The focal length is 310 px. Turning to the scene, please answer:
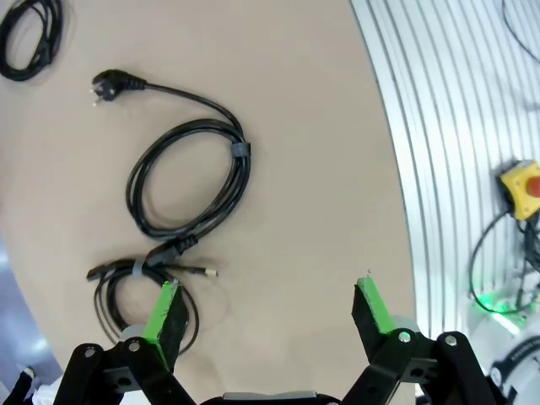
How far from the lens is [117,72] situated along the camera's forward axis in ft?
0.939

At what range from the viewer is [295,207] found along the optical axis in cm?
32.2

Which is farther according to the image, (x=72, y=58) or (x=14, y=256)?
(x=14, y=256)

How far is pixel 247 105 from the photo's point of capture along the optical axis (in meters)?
0.303

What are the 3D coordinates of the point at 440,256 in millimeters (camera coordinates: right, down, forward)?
(301, 83, 475)

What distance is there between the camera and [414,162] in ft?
1.457

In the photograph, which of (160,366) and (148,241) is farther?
(148,241)

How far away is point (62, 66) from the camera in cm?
30.2

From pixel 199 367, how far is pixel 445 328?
0.466 meters

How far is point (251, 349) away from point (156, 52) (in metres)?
0.376

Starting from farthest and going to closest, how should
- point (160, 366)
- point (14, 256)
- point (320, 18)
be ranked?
point (14, 256) > point (320, 18) > point (160, 366)

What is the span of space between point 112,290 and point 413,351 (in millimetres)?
370

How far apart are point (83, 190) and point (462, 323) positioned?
691 millimetres

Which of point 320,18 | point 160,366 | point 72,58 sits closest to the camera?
point 160,366

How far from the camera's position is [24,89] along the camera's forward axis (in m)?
0.310

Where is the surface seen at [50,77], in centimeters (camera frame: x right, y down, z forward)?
(-29.2, -17.5, 30.6)

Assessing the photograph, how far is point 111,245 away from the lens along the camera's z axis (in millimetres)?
348

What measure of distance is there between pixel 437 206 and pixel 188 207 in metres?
0.390

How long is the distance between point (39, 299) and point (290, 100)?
483 millimetres

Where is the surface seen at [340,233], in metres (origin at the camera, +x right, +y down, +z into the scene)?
(0.077, 0.027, 0.325)

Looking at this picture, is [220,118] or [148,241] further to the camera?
[148,241]

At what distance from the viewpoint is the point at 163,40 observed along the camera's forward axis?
0.291 metres

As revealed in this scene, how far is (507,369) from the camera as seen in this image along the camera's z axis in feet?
1.173
